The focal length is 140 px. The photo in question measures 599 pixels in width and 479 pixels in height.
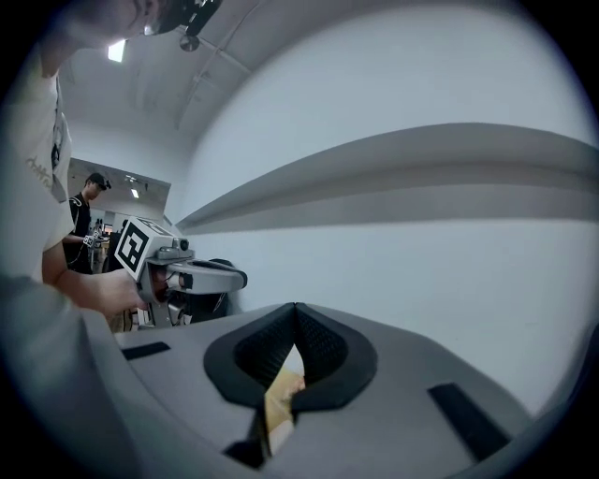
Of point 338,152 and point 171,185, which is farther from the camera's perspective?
point 171,185

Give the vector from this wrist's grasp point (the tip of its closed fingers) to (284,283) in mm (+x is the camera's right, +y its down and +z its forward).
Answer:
(-50, 136, 452)

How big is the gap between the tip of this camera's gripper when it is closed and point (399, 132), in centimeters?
36.3

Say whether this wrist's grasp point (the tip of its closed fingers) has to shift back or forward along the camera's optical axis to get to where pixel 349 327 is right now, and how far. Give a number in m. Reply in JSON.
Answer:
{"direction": "back", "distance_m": 0.037}

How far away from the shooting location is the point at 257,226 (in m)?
0.713

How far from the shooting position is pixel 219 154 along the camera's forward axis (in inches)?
33.22

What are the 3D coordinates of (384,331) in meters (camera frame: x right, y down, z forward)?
(0.046, 0.051, 0.061)

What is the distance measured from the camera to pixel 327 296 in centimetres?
44.4

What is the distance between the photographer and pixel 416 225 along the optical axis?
314 mm

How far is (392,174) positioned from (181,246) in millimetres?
546

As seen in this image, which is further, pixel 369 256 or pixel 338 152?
pixel 369 256

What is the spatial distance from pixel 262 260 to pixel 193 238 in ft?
4.722

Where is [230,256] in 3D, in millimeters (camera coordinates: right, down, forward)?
(-437, 129, 849)

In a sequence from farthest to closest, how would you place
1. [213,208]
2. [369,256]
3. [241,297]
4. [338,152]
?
1. [213,208]
2. [241,297]
3. [369,256]
4. [338,152]

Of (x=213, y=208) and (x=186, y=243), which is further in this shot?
(x=213, y=208)

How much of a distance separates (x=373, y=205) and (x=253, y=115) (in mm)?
814

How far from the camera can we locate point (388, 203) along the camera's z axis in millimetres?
366

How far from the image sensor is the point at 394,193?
14.08 inches

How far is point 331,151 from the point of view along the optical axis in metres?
0.316

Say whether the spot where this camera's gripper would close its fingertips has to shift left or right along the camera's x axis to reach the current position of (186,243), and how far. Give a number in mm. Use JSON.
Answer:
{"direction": "left", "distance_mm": 185}

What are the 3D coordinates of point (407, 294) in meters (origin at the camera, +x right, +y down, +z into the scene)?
(0.287, 0.153, 0.306)

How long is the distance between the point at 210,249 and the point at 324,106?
4.067 ft

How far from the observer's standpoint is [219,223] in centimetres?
103.4

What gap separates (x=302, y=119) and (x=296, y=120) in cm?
3.3

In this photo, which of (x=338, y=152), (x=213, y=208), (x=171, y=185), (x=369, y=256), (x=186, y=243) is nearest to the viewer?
(x=186, y=243)

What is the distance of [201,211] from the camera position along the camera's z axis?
1.019 m

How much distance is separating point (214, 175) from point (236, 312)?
34.28 inches
